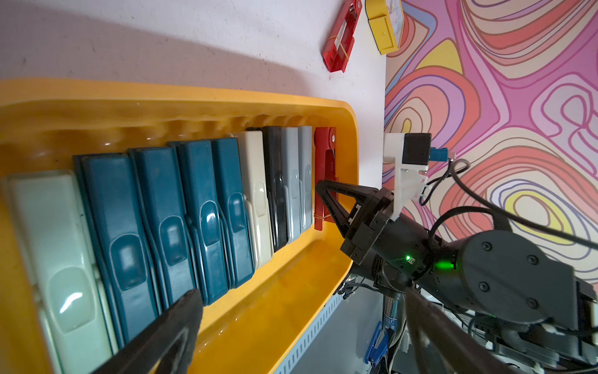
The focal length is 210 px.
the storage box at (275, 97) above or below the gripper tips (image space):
above
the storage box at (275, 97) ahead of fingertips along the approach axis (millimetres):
123
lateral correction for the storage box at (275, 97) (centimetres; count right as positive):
-2
